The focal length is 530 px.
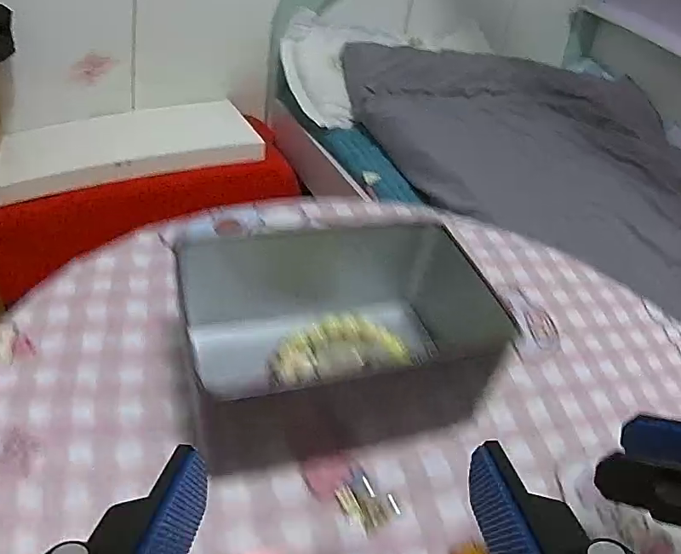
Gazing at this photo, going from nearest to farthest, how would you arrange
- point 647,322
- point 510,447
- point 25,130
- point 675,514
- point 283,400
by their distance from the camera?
point 675,514
point 283,400
point 510,447
point 647,322
point 25,130

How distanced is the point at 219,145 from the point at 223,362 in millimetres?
957

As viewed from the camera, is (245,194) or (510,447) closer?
(510,447)

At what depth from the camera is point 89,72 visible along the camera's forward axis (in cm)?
114.7

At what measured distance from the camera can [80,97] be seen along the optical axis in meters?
1.176

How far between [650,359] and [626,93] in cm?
147.6

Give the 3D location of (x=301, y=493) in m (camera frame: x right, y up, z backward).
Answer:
(-0.017, -0.095, -0.219)

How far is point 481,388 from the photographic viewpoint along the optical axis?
0.238 metres

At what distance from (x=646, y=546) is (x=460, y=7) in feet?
5.260

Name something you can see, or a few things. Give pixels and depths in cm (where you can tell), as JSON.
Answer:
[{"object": "white board", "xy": [129, 142], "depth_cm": 111.6}, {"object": "yellow bead bracelet", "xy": [339, 348]}, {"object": "pink checked cloth", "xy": [62, 389], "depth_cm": 23.8}]

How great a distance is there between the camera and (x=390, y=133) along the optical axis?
107.7 cm

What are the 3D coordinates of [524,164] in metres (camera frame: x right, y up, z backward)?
(0.369, 0.230, -1.004)

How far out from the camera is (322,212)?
0.387 metres

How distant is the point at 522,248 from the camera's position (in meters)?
0.404

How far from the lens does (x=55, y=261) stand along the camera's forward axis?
1035 mm

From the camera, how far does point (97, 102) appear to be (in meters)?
1.209

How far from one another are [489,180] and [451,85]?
39.7cm

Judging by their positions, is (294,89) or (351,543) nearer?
(351,543)
